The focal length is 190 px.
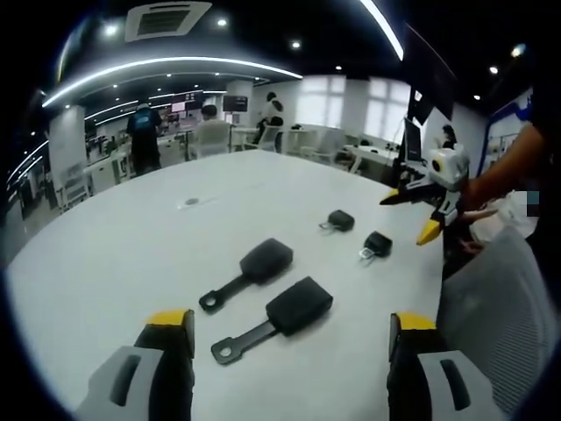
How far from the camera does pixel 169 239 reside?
0.313 m

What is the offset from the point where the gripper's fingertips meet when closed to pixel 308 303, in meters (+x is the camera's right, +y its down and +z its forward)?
(0.021, 0.031, 0.088)

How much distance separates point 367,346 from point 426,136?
13.777 feet

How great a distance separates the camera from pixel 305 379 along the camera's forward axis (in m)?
0.145

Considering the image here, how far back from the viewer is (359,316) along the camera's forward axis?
0.215 m

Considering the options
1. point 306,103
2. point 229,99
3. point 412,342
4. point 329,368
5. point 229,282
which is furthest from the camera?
point 306,103

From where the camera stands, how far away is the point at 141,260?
25.3cm

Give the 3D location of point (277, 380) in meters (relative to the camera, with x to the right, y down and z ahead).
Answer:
(-0.011, 0.155, 0.143)

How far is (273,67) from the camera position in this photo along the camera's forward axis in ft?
12.299

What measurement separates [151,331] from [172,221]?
1.191ft

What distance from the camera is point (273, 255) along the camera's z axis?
0.271 metres

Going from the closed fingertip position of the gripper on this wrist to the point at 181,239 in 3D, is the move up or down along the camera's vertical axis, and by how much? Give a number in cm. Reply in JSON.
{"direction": "up", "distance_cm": 3.4}

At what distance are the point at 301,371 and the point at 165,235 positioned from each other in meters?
0.339

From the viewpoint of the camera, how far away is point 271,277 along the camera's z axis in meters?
0.265

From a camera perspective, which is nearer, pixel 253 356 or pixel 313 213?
pixel 253 356

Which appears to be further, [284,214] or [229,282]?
[284,214]

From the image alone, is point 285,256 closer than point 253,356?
No

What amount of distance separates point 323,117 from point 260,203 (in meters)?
4.768

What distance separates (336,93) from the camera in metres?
3.776

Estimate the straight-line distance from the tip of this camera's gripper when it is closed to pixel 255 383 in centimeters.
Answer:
10.7

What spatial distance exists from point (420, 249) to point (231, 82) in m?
6.673

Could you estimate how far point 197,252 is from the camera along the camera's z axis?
295mm

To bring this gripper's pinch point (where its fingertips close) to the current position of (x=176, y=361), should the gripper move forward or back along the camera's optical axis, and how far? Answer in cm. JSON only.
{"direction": "back", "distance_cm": 6.2}

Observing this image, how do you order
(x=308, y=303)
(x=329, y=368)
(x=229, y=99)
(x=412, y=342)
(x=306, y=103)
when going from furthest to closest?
(x=306, y=103) > (x=229, y=99) > (x=308, y=303) > (x=329, y=368) > (x=412, y=342)

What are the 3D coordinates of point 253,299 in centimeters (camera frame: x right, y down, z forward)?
(-4.5, 9.5, 23.0)

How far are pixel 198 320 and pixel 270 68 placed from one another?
227.26 inches

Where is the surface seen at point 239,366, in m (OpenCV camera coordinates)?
(-0.051, 0.146, 0.152)
